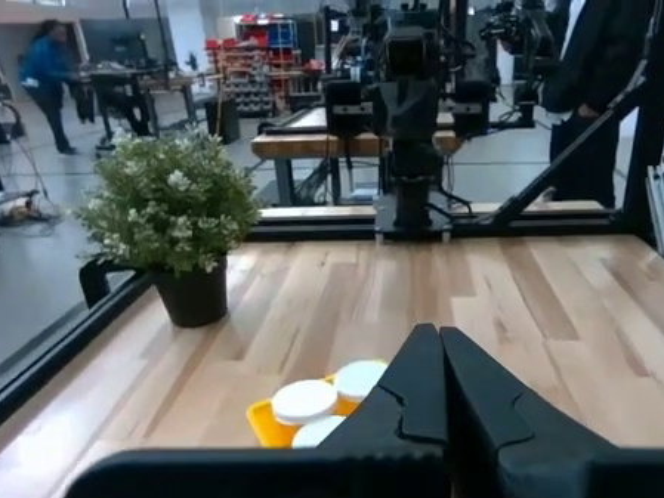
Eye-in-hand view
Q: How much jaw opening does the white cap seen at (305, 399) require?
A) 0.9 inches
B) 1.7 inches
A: B
